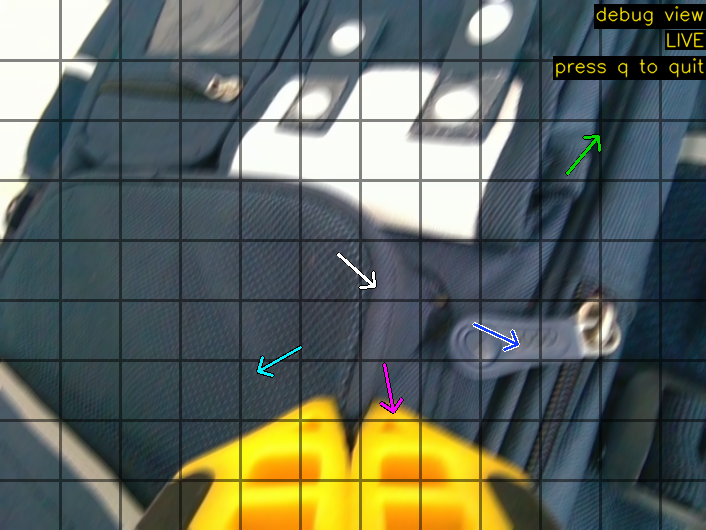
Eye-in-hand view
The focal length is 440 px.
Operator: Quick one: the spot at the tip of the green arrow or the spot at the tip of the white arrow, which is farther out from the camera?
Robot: The spot at the tip of the green arrow.
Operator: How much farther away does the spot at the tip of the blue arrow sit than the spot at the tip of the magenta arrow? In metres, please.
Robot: 0.02 m.
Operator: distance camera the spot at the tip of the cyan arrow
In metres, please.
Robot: 0.12 m.
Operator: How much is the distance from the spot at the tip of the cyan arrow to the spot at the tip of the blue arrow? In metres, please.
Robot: 0.07 m.
